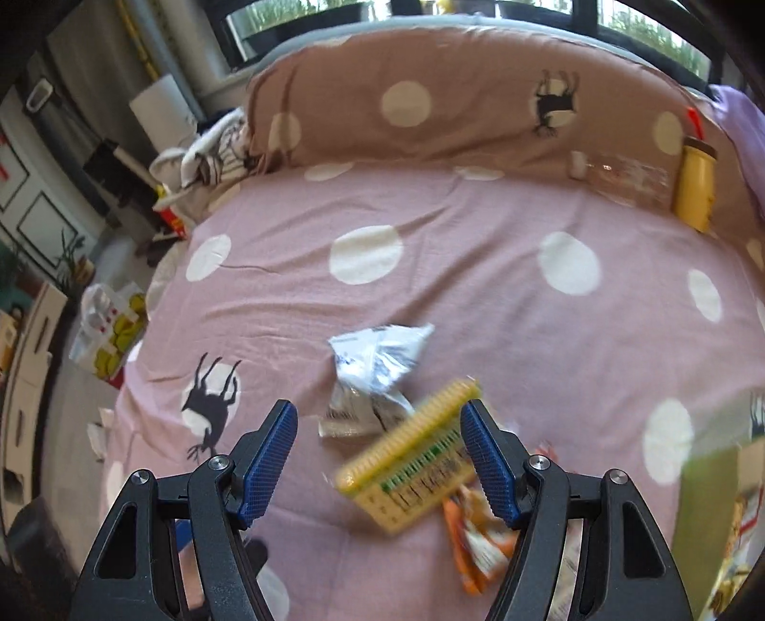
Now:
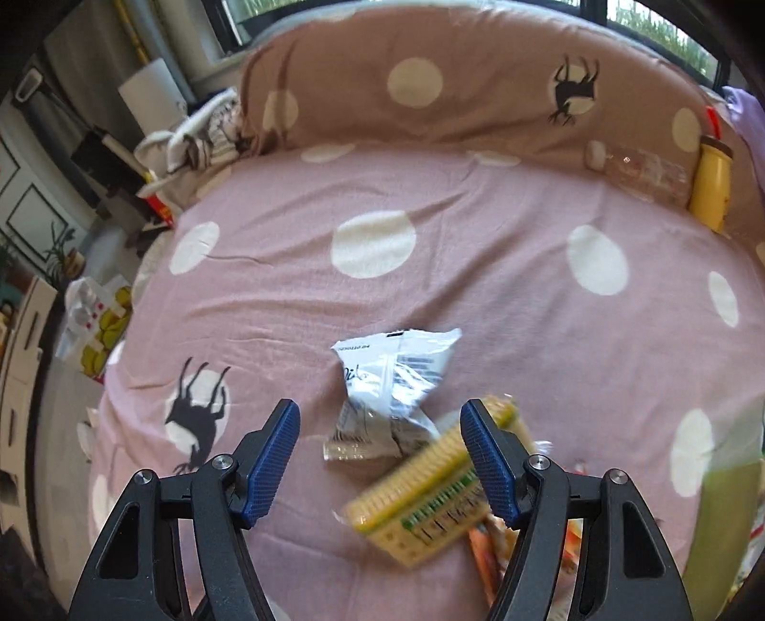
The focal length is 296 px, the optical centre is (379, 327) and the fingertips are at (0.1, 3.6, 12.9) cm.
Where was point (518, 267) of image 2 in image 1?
[492, 272]
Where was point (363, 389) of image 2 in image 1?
[349, 371]
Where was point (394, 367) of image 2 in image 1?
[376, 354]
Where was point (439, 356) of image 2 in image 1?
[412, 345]
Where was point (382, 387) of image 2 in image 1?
[365, 370]
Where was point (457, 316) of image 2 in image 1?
[435, 315]
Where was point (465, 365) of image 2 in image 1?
[441, 356]
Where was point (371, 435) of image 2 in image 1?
[356, 411]
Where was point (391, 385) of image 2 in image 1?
[372, 368]
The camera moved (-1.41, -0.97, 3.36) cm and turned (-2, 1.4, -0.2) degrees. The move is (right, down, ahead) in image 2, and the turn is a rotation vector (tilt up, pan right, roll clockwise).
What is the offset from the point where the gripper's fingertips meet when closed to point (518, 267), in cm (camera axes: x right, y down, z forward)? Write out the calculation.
In image 1: (492, 272)
Lens distortion: too large to triangulate
Depth by eye ≈ 20.0 cm
Right of the camera ≈ 10.3 cm
Down from the camera ≈ -4.5 cm
From the fingertips = (right, down, depth) - fingertips = (10.3, -4.5, 20.0) - (0.1, 3.6, 12.9) = (10.2, -8.1, 7.1) cm
Would closing now pinch that exact spot? no
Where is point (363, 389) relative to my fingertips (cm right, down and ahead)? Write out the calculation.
In image 1: (349, 371)
Lens distortion: small
With the camera's turn undone = (349, 371) rotated by (2, -1.4, 0.2) degrees = (342, 360)
Shift in y = 360 - 389 = -29 px
Pixels from centre = 360 - 327 = 33 px
Depth = (focal length * move down - pixels from centre * move ahead) / shift = (296 * (-0.97) - 33 * 3.36) / (-29) = (-287.12 - 110.88) / (-29) = -398 / (-29) = 13.7 cm
Right of the camera = (x - centre x) * depth / focal length = (363 - 379) * 13.7 / 296 = -0.7 cm
Down from the camera = (y - centre y) * depth / focal length = (389 - 327) * 13.7 / 296 = 2.9 cm
From the fingertips = (right, down, depth) - fingertips = (-0.7, 2.9, 13.7) - (0.1, 3.6, 12.9) = (-0.8, -0.7, 0.8) cm
Would closing now pinch that exact spot? maybe
